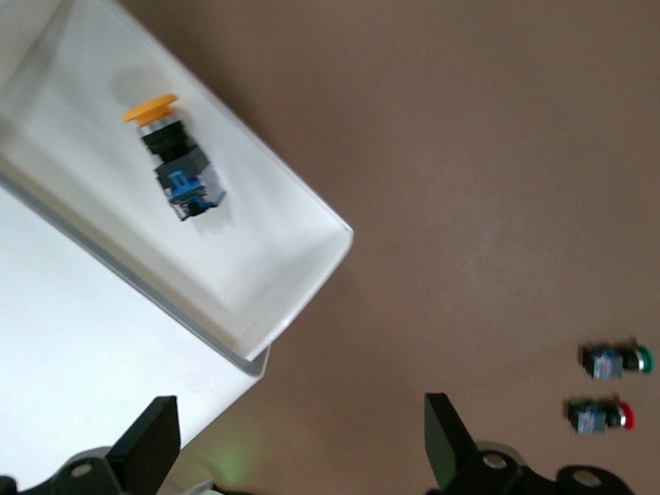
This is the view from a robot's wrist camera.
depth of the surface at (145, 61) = 28.6 centimeters
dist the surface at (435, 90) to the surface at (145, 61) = 33.2 centimeters
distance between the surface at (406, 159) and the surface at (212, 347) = 33.2 centimeters
